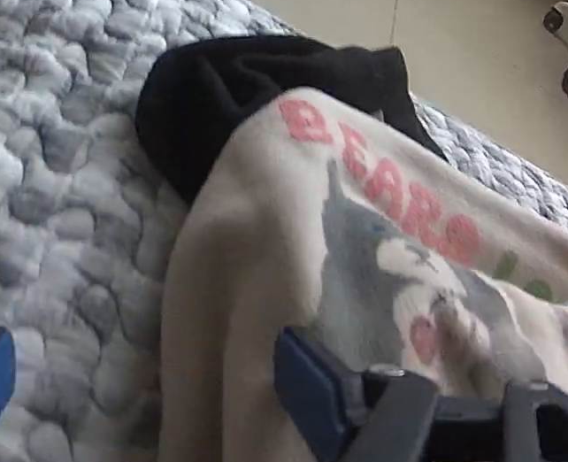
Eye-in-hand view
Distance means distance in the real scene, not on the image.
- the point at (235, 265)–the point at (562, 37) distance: 188.8 cm
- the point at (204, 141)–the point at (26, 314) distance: 9.0 cm
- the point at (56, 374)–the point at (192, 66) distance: 12.4 cm
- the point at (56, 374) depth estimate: 18.8 cm
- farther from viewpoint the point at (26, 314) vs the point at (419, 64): the point at (419, 64)
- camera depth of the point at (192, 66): 24.3 cm
